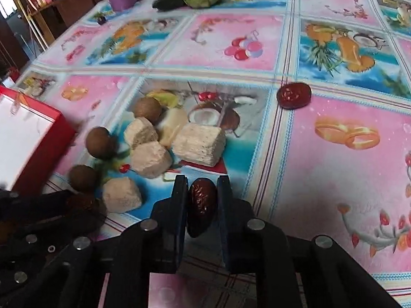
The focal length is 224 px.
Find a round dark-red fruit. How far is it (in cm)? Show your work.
Position in the image: (293, 95)
Edge pixels: (292, 82), (296, 110)
Span in pixels = √((296 − 292)² + (110 − 82)²) = 28 px
Physical span ≈ 2.0 cm
Distance = focal length × physical span / span in pixels = 224 × 2.0 / 28 = 16.0 cm
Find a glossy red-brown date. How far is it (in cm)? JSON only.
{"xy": [203, 205], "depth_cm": 10.8}
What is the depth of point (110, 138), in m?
0.17
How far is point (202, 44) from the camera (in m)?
0.24
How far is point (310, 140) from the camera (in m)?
0.14
